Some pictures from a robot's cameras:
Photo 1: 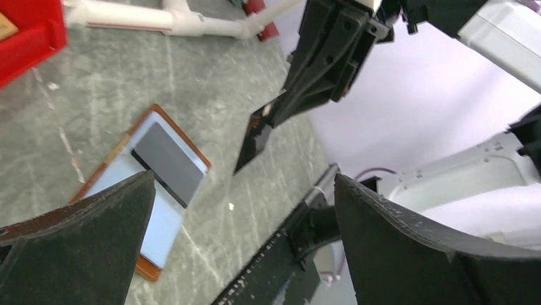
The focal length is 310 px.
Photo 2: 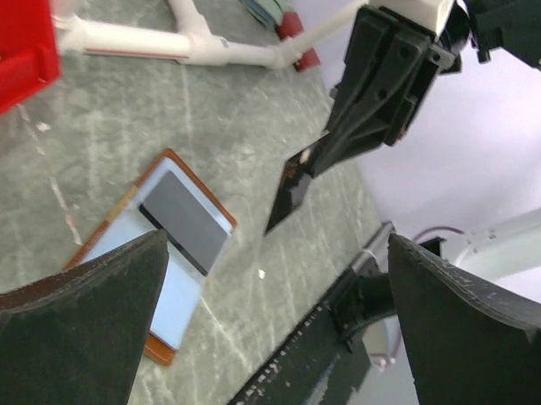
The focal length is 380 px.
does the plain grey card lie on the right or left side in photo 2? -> Left.
